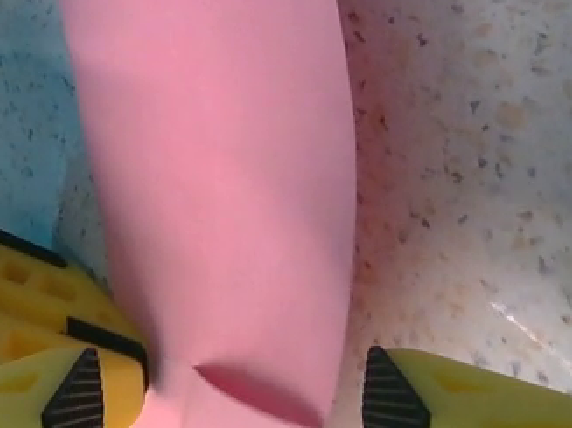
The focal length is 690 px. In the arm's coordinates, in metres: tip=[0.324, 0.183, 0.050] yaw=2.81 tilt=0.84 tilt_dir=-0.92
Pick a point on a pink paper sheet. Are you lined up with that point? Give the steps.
Pink paper sheet: at (198, 6)
Spot straight below the gripper: (400, 306)
Gap right in the picture ≈ -0.046 m
Gap up in the picture ≈ 0.059 m
Picture right, in the arm's axes = (cos(yaw), sin(yaw)) = (cos(2.81), sin(2.81)) = (-0.946, 0.326)
Picture up, in the arm's axes = (-sin(yaw), cos(yaw)) = (-0.326, -0.946)
Move = gap right × picture right + gap up × picture up = -0.046 × (-0.946, 0.326) + 0.059 × (-0.326, -0.946) = (0.024, -0.071) m
Target = tip + move = (0.324, 0.183) + (0.024, -0.071) = (0.348, 0.112) m
Distance to move = √(0.024² + (-0.071)²) = 0.075 m
Lined up (within 0.02 m)? 0.075 ≥ 0.02, so no
